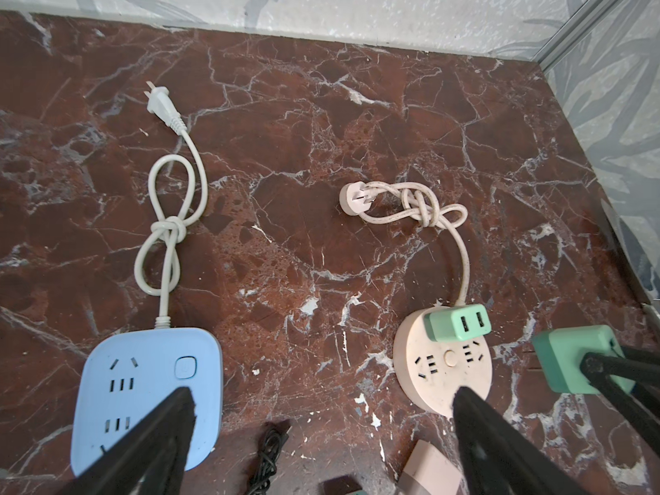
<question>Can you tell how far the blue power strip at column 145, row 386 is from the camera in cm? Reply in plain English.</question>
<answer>The blue power strip at column 145, row 386 sits 21.1cm from the camera.</answer>
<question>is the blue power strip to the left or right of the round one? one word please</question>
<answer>left</answer>
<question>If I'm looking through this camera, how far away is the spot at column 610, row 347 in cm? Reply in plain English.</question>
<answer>The distance between the camera and the spot at column 610, row 347 comes out to 19.7cm.</answer>
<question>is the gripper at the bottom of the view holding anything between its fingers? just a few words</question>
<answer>no, nothing held</answer>
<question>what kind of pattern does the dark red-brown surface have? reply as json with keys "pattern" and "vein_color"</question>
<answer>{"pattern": "marble veining", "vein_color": "white"}</answer>
